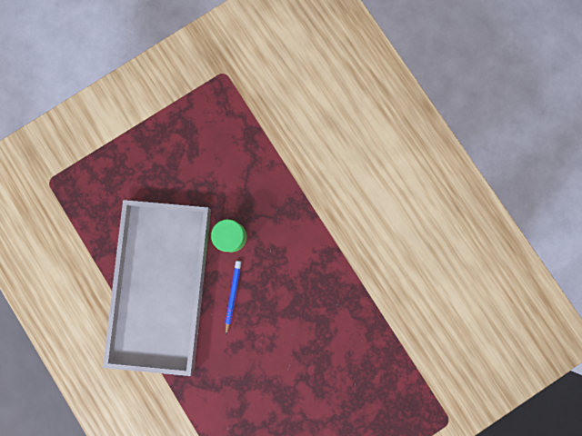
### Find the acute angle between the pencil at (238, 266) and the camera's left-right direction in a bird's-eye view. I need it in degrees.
81 deg

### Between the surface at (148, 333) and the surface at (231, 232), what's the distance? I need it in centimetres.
19.0 cm

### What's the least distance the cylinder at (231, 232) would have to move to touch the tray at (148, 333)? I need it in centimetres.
1.3 cm

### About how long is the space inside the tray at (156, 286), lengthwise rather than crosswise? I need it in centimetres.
22.0 cm

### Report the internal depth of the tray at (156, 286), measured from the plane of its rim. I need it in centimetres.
1.7 cm

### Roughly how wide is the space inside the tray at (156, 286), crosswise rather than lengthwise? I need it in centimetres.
10.8 cm

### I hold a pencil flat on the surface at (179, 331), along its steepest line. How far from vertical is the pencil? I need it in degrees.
90 deg

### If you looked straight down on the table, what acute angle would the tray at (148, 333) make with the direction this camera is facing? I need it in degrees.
9 deg

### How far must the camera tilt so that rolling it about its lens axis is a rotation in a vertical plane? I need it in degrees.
85 deg

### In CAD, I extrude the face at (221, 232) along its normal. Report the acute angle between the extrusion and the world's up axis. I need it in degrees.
0 deg

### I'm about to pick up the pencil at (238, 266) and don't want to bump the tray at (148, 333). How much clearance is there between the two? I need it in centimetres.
3.8 cm

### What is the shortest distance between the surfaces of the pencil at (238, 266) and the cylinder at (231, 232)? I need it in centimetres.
1.3 cm

